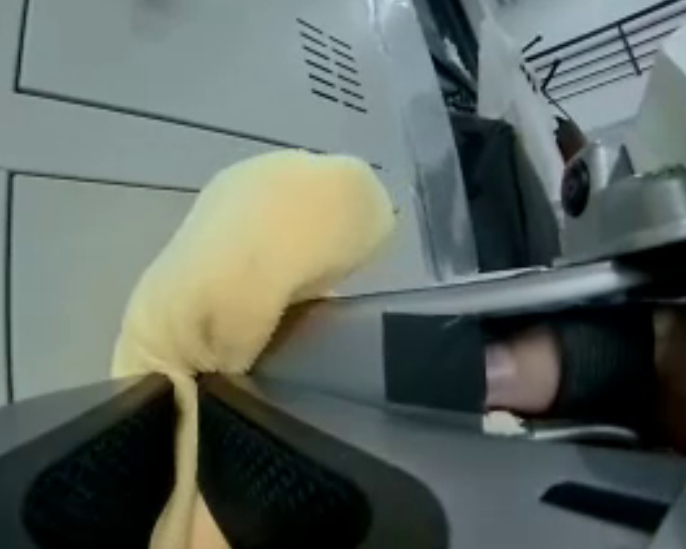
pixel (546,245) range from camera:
37.4 inches
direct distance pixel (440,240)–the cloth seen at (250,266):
20.6 inches
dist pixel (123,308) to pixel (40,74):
3.6 inches
